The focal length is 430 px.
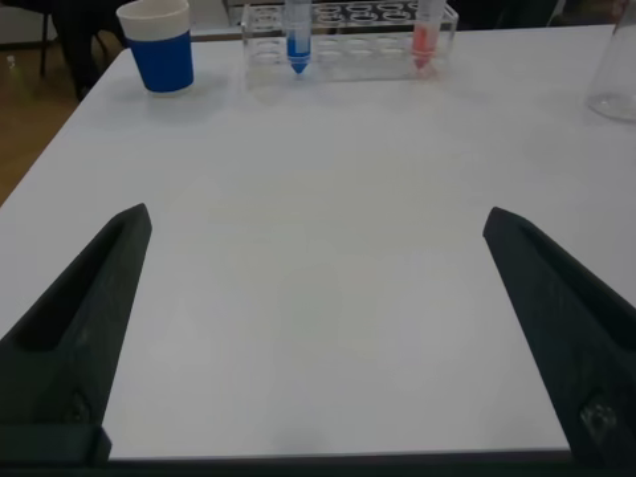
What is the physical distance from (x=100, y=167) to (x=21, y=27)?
311.6 centimetres

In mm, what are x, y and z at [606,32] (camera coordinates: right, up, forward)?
(404, 290, 630)

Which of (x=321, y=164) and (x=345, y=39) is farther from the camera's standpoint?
(x=345, y=39)

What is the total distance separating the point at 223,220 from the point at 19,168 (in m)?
1.756

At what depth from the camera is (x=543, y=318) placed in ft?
0.371

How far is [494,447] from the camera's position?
21.2 cm

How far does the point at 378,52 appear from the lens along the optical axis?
1.734 feet

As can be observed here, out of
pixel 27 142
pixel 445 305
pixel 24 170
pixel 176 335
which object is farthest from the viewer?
pixel 27 142

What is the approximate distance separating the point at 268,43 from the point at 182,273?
0.372 metres

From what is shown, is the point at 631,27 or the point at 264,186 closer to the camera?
the point at 264,186

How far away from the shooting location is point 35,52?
2591mm

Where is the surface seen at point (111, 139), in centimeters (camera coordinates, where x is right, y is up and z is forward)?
(-21.0, 10.1, 42.0)

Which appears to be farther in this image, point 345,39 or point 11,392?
point 345,39

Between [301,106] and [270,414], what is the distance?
1.127 feet

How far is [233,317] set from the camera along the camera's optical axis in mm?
264

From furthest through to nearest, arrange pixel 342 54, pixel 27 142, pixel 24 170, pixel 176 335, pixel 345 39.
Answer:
pixel 27 142
pixel 24 170
pixel 345 39
pixel 342 54
pixel 176 335

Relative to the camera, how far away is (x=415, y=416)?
223mm

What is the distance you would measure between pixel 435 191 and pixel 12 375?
0.330 meters

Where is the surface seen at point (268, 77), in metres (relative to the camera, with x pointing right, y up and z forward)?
(-0.061, 0.197, 0.519)

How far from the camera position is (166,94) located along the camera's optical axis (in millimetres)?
494

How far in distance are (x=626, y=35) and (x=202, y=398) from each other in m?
0.469

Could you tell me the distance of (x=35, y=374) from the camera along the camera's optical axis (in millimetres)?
78

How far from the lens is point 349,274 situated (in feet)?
0.957
